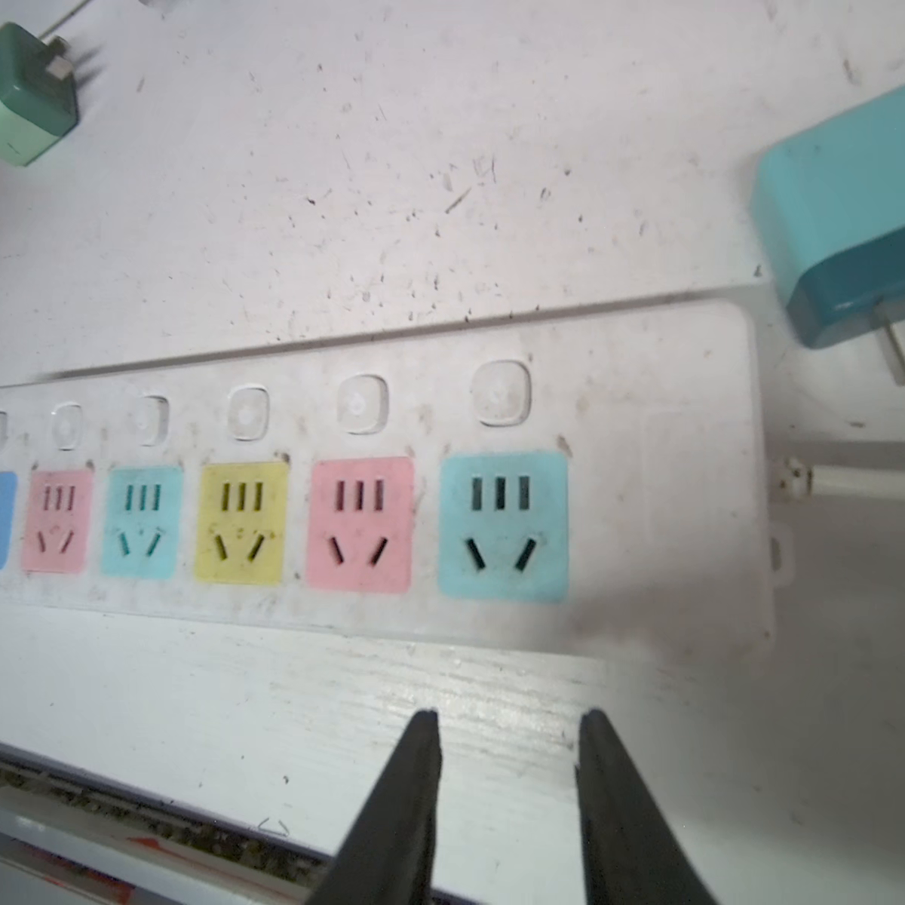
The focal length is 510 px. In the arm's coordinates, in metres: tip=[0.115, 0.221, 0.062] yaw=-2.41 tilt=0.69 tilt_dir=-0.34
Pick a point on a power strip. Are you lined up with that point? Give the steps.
Power strip: at (497, 485)
Going straight down, the gripper lands at: (575, 654)
Offset right in the picture ~ -0.011 m
Offset up in the picture ~ 0.045 m
Picture right, in the arm's axes = (cos(yaw), sin(yaw)) = (cos(-2.41), sin(-2.41)) = (-0.744, -0.668)
Picture up, in the arm's axes = (-sin(yaw), cos(yaw)) = (0.668, -0.744)
Move = offset right * picture right + offset up * picture up = -0.011 * (-0.744, -0.668) + 0.045 * (0.668, -0.744) = (0.038, -0.026) m
Goal = tip + move = (0.115, 0.221) + (0.038, -0.026) = (0.153, 0.195) m
Distance to move = sqrt(0.038**2 + (-0.026)**2) = 0.046 m
Lined up (within 0.02 m)? 0.046 >= 0.02, so no
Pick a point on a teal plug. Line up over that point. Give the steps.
Teal plug: at (884, 218)
Going straight down, the gripper lands at: (575, 654)
Offset right in the picture ~ 0.078 m
Offset up in the picture ~ 0.099 m
Picture right, in the arm's axes = (cos(yaw), sin(yaw)) = (cos(-2.41), sin(-2.41)) = (-0.744, -0.668)
Picture up, in the arm's axes = (-sin(yaw), cos(yaw)) = (0.668, -0.744)
Move = offset right * picture right + offset up * picture up = 0.078 * (-0.744, -0.668) + 0.099 * (0.668, -0.744) = (0.008, -0.126) m
Goal = tip + move = (0.115, 0.221) + (0.008, -0.126) = (0.123, 0.095) m
Distance to move = sqrt(0.008**2 + (-0.126)**2) = 0.126 m
Lined up already (within 0.02 m)? 0.126 >= 0.02, so no
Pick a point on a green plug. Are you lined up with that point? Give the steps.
Green plug: at (14, 80)
Going straight down, the gripper lands at: (575, 654)
Offset right in the picture ~ -0.250 m
Offset up in the picture ~ 0.223 m
Picture right, in the arm's axes = (cos(yaw), sin(yaw)) = (cos(-2.41), sin(-2.41)) = (-0.744, -0.668)
Picture up, in the arm's axes = (-sin(yaw), cos(yaw)) = (0.668, -0.744)
Move = offset right * picture right + offset up * picture up = -0.250 * (-0.744, -0.668) + 0.223 * (0.668, -0.744) = (0.335, 0.001) m
Goal = tip + move = (0.115, 0.221) + (0.335, 0.001) = (0.450, 0.222) m
Distance to move = sqrt(0.335**2 + 0.001**2) = 0.335 m
Lined up (within 0.02 m)? 0.335 >= 0.02, so no
